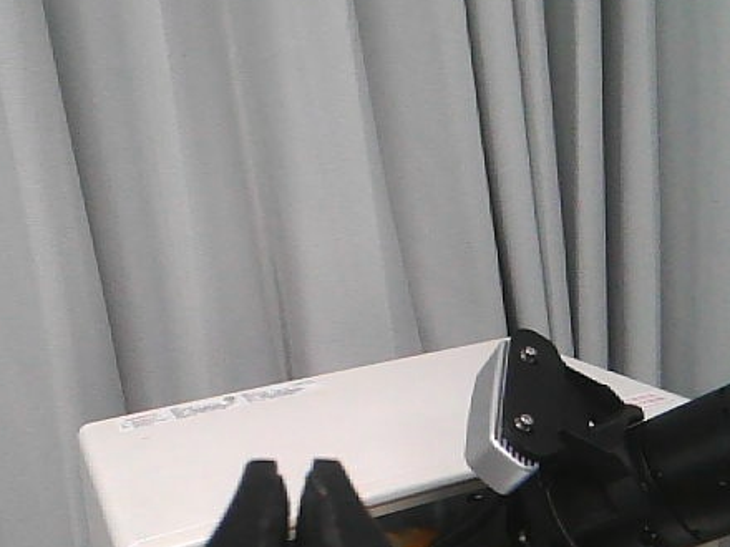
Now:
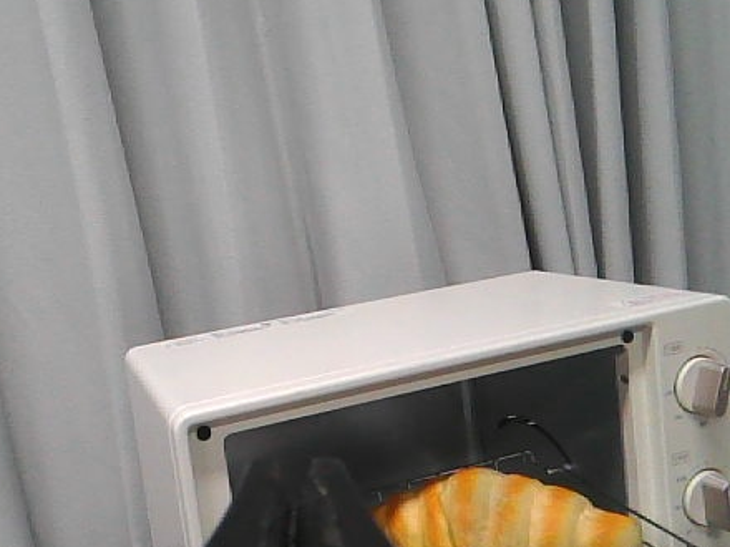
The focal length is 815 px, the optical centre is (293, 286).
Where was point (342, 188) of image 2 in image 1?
[315, 237]
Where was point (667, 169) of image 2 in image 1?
[648, 218]
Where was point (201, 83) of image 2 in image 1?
[169, 127]
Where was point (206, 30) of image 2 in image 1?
[176, 71]
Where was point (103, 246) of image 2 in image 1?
[59, 300]
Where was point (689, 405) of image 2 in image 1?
hidden
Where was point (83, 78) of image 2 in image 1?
[41, 122]
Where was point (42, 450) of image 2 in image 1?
out of view
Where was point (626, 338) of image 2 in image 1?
hidden
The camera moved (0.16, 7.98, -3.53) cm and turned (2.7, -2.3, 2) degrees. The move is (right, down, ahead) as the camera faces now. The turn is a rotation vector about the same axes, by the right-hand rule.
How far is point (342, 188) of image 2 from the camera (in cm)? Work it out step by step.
In image 1: (315, 237)
Lens distortion: small
With the camera's turn undone = (315, 237) rotated by (-2.7, 2.3, -2) degrees = (347, 274)
Disparity in y = 274 − 188 = 86 px
Pixels from centre = 274 − 286 = -12 px
Depth = (focal length × move down − pixels from centre × move ahead) ÷ disparity = (815 × 7.98 − (-12) × (-3.53)) ÷ 86 = (6503.7 − 42.36) ÷ 86 = 6461.34 ÷ 86 = 75.1 cm
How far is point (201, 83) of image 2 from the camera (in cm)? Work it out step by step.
In image 1: (169, 127)
Lens distortion: small
With the camera's turn undone = (169, 127) rotated by (-2.7, 2.3, -2) degrees = (198, 171)
Disparity in y = 171 − 83 = 88 px
Pixels from centre = 171 − 286 = -115 px
Depth = (focal length × move down − pixels from centre × move ahead) ÷ disparity = (815 × 7.98 − (-115) × (-3.53)) ÷ 88 = (6503.7 − 405.95) ÷ 88 = 6097.75 ÷ 88 = 69.3 cm
